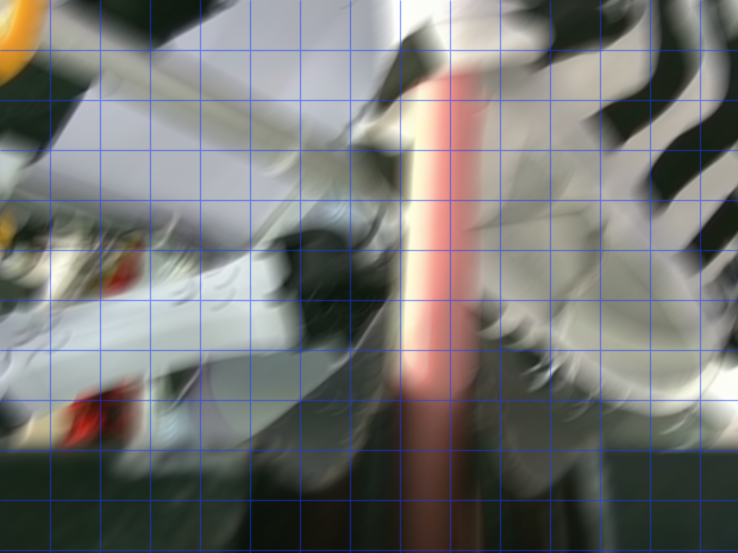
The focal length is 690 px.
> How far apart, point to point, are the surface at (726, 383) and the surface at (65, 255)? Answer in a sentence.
The distance of the surface at (726, 383) from the surface at (65, 255) is about 1.262 m.
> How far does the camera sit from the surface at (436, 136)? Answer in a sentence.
From where the picture was taken, the surface at (436, 136) is about 0.112 m away.
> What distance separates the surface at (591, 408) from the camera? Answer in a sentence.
The distance from the camera to the surface at (591, 408) is 0.456 m.
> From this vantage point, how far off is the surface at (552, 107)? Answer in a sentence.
The estimated depth of the surface at (552, 107) from the camera is 0.139 m.
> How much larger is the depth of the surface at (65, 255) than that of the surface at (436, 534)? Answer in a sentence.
Compared with the surface at (436, 534), the surface at (65, 255) is farther from the lens by 1.266 m.
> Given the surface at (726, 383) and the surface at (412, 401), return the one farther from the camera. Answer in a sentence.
Between the surface at (412, 401) and the surface at (726, 383), the one that lies farther from the camera is the surface at (726, 383).
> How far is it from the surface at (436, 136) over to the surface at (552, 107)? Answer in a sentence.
The surface at (552, 107) lies at a distance from the surface at (436, 136) of about 0.040 m.
